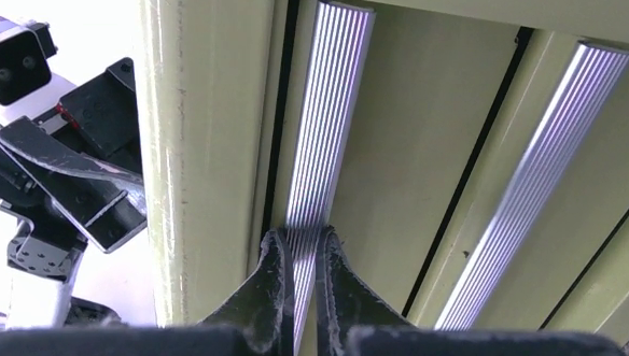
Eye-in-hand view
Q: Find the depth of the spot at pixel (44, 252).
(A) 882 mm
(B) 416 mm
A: B
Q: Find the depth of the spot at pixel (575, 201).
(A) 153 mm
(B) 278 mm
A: A
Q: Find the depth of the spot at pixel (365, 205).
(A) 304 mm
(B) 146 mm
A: B
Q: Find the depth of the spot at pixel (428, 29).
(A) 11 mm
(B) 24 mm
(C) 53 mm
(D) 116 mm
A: D
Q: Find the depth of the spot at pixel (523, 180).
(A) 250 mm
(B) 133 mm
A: B
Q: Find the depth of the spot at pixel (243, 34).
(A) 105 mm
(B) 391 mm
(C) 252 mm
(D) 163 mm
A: A
